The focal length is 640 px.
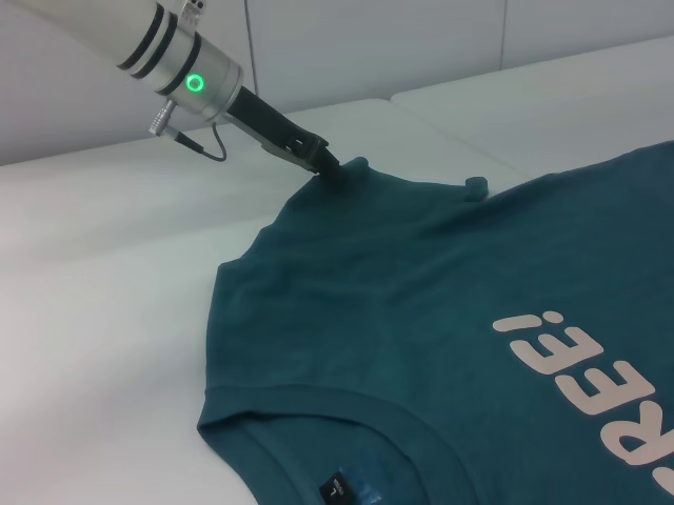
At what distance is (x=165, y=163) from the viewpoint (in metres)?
0.73

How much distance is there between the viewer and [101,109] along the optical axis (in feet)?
2.60

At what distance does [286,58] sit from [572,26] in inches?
18.91

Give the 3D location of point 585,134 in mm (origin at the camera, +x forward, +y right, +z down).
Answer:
(752, 282, -143)

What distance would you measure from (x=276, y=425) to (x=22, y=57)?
0.58 metres

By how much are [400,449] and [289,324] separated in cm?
13.8

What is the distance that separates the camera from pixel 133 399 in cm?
40.4

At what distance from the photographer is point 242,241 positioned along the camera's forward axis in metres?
0.57

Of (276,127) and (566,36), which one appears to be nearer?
(276,127)

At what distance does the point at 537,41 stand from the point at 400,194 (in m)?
0.54

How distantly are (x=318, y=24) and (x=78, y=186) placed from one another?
38.3 centimetres

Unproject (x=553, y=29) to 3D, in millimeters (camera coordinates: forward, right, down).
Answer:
(1015, 331, -356)

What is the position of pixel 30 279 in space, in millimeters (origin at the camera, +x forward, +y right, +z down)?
(529, -257, 19)

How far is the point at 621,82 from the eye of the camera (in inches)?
35.77

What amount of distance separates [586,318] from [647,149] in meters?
0.32

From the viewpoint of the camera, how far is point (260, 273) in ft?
1.67

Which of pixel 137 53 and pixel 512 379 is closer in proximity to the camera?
pixel 512 379

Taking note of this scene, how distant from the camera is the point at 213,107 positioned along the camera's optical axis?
541mm

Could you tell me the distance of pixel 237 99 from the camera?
1.821 feet

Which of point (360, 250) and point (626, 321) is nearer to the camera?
point (626, 321)

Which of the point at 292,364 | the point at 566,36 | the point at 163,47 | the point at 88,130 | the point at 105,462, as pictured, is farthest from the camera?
the point at 566,36

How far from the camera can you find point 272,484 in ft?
1.12

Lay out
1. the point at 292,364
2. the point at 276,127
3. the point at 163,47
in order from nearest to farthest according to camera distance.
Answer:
the point at 292,364
the point at 163,47
the point at 276,127
